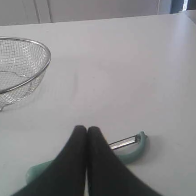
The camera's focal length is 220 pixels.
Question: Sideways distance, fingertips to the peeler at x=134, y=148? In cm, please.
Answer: Measured left/right from the fingertips, the peeler at x=134, y=148 sits 6.4 centimeters right.

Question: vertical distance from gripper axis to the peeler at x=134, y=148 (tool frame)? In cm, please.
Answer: In the wrist view, the vertical jog that puts the tool tip in line with the peeler at x=134, y=148 is 10.9 centimeters down.

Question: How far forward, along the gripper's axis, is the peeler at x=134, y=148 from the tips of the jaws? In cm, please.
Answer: The fingertips would come level with the peeler at x=134, y=148 after a forward move of 14.4 centimeters.

